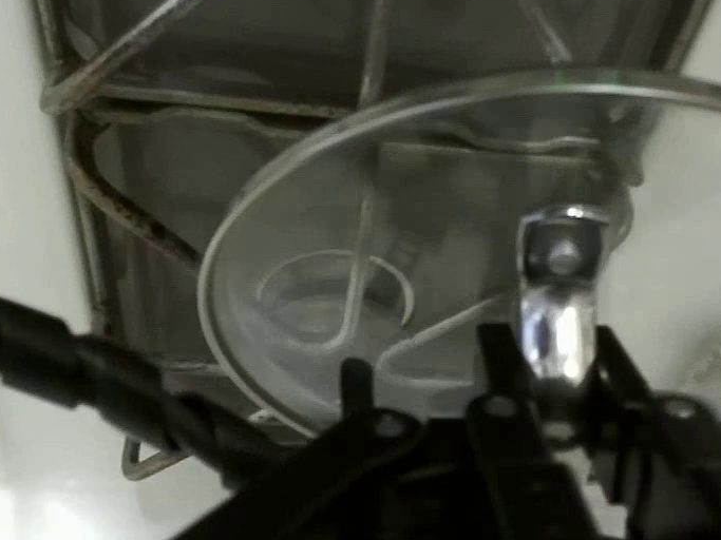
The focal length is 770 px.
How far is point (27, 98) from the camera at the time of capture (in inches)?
10.77

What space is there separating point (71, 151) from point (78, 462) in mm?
202

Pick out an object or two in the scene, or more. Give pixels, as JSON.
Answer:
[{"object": "lid", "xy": [461, 224]}, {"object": "grate", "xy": [208, 108]}]

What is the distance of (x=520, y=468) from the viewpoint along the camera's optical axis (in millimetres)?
102

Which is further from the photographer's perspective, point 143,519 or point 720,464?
point 143,519

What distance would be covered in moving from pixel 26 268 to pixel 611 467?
0.872 ft

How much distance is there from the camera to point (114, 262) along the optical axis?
0.348m

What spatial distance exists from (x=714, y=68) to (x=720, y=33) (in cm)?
1.4

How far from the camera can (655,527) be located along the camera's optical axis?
0.123 m

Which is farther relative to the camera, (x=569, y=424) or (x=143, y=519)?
(x=143, y=519)

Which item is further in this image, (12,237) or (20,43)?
(12,237)

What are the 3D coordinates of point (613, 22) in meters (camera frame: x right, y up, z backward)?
(0.088, 0.086, -0.268)

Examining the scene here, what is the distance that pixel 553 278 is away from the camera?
6.14 inches

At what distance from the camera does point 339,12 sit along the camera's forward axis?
26.9 cm

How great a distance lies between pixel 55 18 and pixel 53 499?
0.924 ft

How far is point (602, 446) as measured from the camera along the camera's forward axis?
14.8 centimetres

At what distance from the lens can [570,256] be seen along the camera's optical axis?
6.06 inches

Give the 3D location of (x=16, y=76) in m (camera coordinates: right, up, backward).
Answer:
(-0.114, 0.064, -0.267)
